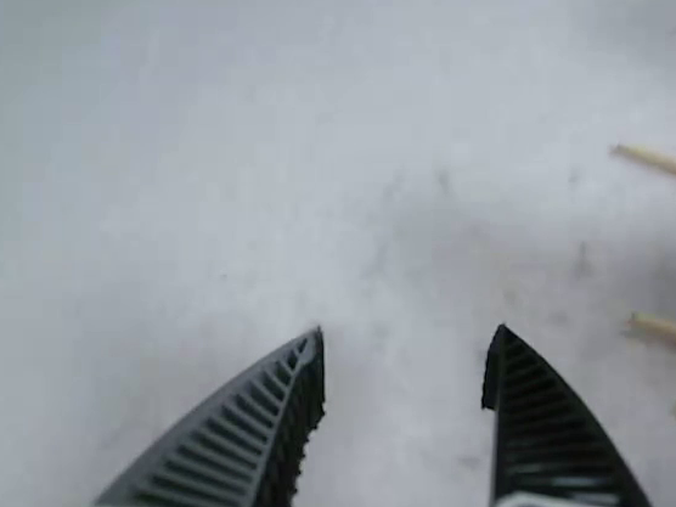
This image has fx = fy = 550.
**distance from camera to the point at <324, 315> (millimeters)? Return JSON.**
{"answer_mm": 194}

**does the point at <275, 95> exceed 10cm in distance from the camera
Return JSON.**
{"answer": true}

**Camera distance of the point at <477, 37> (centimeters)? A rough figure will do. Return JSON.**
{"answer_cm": 24}

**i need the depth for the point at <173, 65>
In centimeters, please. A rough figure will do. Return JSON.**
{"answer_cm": 26}

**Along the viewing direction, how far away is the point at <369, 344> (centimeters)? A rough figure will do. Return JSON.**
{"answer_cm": 19}

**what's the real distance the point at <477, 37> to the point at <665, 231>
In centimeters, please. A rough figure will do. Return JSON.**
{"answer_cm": 11}

